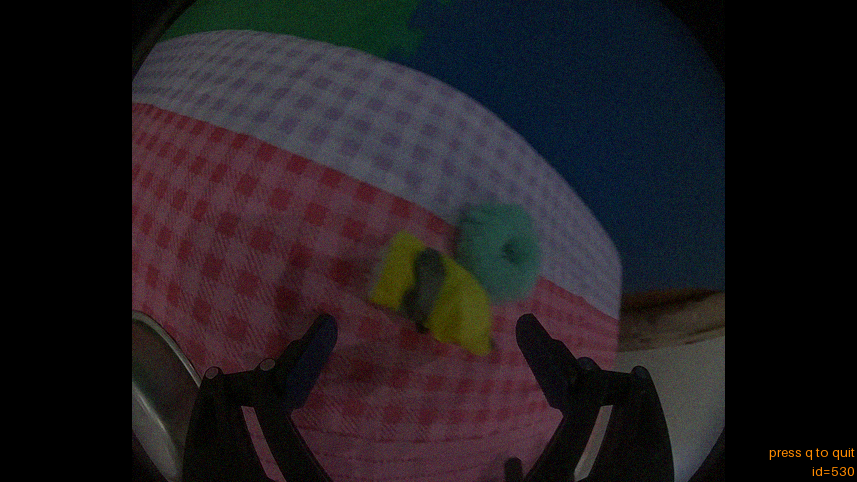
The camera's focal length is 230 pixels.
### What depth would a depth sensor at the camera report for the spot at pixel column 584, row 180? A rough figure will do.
26 cm

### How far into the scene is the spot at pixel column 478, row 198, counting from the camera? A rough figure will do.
19 cm

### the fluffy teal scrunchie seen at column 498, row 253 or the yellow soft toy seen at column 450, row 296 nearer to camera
the yellow soft toy

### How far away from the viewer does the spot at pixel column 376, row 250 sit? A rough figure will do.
14 cm

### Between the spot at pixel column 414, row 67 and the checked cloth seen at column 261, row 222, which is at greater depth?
the spot at pixel column 414, row 67

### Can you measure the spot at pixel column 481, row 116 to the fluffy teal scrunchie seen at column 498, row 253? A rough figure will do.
15 cm

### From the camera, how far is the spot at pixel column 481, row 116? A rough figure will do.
21 cm

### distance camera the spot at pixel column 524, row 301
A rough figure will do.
20 cm

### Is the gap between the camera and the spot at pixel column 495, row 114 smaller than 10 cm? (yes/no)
no

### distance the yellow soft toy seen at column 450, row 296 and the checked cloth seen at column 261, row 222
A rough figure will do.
12 cm

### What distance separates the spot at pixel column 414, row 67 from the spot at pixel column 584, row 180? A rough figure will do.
27 cm

